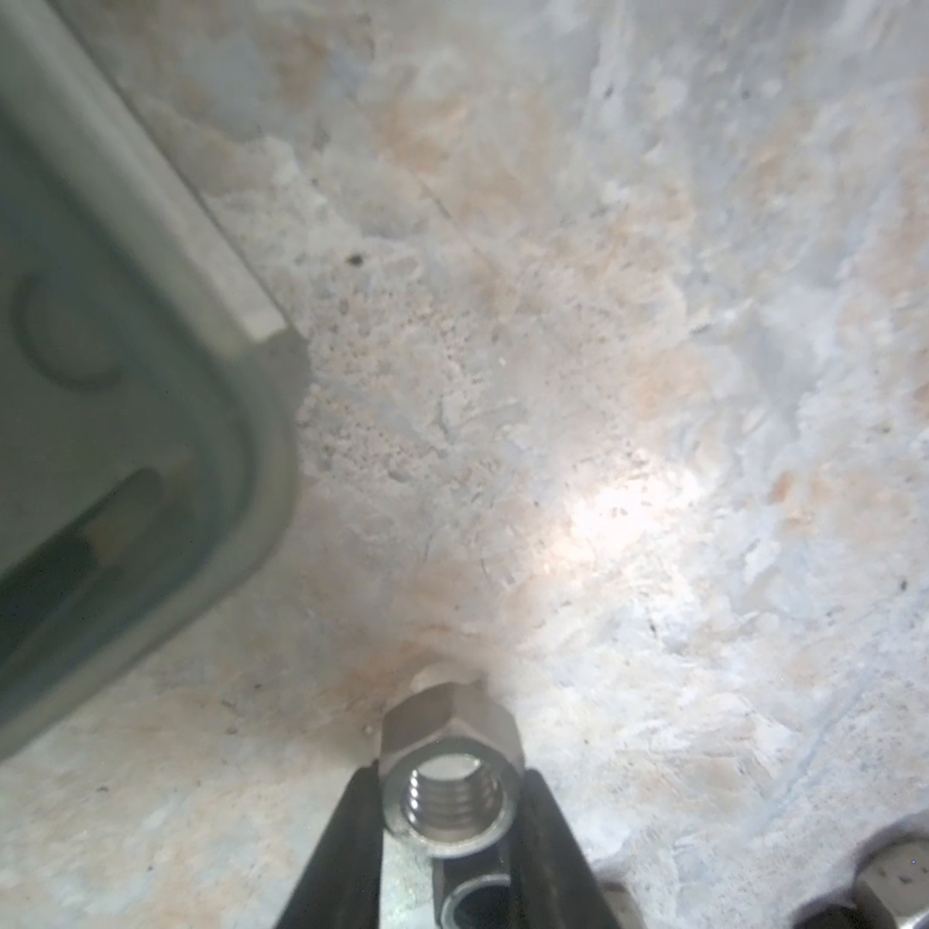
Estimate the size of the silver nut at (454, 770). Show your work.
Physical span ≈ 2.3 cm
Endpoints: (379, 770), (522, 770)
Span in the image = 522 − 379 = 143 px
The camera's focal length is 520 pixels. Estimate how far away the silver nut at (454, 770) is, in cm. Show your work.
Depth = focal length × physical span / span in the image = 520 × 2.3 / 143 = 8.4 cm
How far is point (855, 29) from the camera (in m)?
0.068
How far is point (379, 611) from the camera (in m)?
0.089
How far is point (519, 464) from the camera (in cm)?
8.3
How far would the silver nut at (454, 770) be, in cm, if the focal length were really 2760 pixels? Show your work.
Depth = focal length × physical span / span in the image = 2760 × 2.3 / 143 = 44.4 cm
